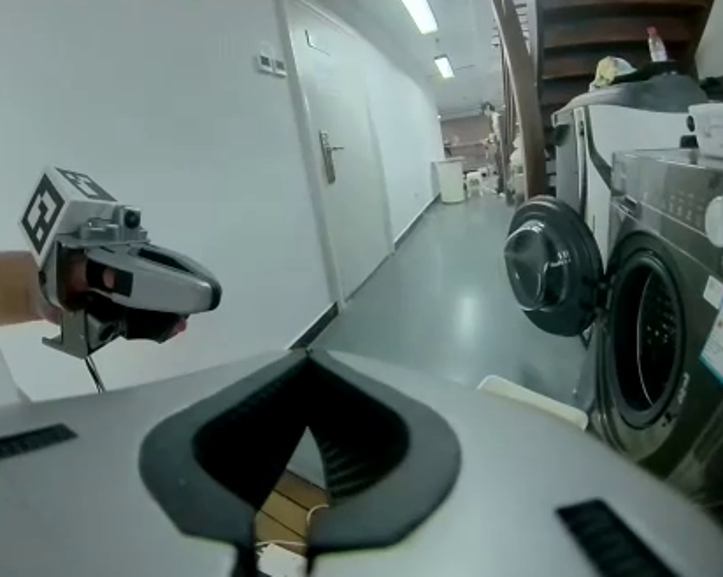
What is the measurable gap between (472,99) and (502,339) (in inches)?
159.99

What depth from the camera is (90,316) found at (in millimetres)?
149

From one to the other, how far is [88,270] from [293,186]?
1.239 metres

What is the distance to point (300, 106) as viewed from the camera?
1208mm

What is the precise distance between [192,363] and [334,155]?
4.712 feet

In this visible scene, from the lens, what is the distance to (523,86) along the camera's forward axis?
141.1 cm

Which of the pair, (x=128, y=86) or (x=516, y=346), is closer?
(x=128, y=86)

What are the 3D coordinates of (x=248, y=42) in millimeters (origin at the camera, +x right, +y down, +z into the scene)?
(-499, -1130, 813)

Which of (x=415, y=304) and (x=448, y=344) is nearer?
(x=448, y=344)

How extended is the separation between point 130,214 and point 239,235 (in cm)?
85.9

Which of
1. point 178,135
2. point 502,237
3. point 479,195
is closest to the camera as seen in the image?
point 178,135

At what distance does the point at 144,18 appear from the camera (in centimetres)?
39.6

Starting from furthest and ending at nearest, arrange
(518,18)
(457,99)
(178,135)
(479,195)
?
1. (479,195)
2. (457,99)
3. (518,18)
4. (178,135)

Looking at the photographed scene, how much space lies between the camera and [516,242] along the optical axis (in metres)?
0.934

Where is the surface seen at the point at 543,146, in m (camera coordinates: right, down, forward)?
(1.345, -0.921, 1.567)

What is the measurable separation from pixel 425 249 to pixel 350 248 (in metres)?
1.085

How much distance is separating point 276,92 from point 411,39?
10.630 feet

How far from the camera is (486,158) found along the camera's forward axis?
4.086 metres

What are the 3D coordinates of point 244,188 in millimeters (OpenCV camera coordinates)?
(-481, -404, 964)

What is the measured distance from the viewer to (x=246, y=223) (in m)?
1.001

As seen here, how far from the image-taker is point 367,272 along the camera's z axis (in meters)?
2.164

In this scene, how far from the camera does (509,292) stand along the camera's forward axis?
170.6 centimetres

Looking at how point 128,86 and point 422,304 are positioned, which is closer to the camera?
point 128,86
